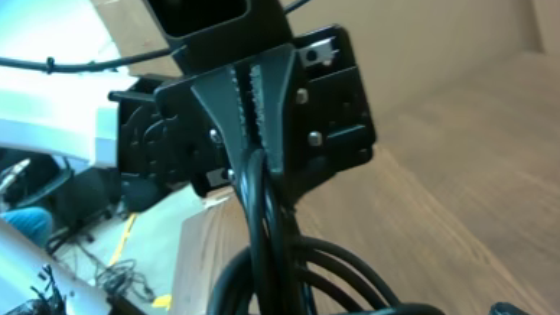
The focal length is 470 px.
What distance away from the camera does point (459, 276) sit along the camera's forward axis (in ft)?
1.663

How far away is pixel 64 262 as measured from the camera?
3.250m

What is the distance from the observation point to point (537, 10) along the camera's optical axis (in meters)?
0.877

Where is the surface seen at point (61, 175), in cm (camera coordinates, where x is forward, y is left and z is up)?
(341.1, 159.5, -13.0)

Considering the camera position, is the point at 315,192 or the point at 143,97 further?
the point at 315,192

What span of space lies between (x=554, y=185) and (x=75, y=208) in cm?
354.2

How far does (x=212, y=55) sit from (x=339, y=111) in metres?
0.067

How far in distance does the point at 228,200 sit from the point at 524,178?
56.0cm

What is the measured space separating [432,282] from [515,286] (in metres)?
0.086

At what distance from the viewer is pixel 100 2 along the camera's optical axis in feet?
2.676

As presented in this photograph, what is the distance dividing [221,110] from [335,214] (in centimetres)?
56.1

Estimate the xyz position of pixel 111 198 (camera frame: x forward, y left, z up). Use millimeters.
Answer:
(3592, 1287, -314)

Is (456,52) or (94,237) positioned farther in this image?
(94,237)

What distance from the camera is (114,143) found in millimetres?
303

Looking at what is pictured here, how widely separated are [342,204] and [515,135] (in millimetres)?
281

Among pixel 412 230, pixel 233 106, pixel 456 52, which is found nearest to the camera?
pixel 233 106

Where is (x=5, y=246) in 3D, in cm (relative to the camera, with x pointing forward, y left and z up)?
(37.4, 22.0, -7.1)

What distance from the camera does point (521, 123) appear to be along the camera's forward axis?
2.366ft

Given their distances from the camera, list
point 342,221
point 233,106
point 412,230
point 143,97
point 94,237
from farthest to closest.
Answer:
1. point 94,237
2. point 342,221
3. point 412,230
4. point 143,97
5. point 233,106

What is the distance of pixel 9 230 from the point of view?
0.388 m

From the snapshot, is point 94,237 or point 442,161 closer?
point 442,161

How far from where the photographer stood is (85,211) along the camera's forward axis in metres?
3.571

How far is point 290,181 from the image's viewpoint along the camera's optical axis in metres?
0.158
